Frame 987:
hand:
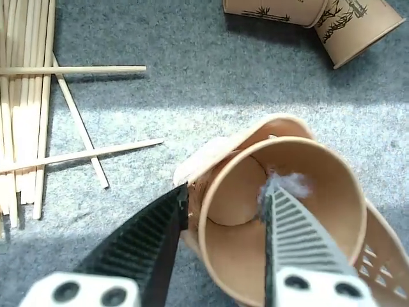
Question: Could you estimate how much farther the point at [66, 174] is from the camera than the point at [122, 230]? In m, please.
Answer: 0.151 m

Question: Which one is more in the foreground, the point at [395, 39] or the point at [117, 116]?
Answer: the point at [117, 116]

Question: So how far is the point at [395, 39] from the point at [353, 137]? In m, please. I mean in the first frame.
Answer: 0.133 m

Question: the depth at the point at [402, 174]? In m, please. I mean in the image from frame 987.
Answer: 0.283 m

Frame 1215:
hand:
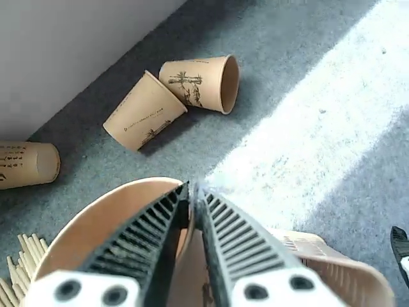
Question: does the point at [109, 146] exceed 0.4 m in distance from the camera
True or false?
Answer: true

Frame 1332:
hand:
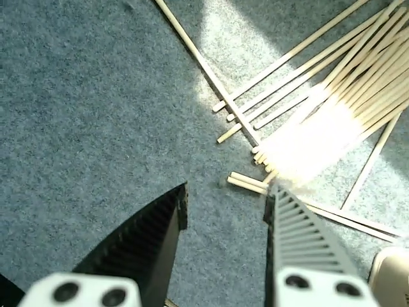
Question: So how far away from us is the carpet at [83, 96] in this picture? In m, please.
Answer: 0.305 m

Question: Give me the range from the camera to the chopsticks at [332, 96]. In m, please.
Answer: 0.278 m

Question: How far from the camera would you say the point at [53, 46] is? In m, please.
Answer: 0.303 m

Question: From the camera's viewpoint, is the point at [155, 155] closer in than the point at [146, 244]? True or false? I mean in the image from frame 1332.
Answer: false

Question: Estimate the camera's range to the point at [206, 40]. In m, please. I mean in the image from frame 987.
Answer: 0.292 m

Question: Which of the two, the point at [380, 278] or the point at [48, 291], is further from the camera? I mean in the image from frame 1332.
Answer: the point at [380, 278]

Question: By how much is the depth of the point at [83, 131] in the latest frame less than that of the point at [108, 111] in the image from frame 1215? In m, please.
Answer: 0.230 m

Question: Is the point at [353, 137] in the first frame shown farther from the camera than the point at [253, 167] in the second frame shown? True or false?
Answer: false

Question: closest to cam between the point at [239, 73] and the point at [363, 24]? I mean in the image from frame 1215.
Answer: the point at [363, 24]

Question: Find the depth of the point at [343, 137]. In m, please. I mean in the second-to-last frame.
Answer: 0.324 m

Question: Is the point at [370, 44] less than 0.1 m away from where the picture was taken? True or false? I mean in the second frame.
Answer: false

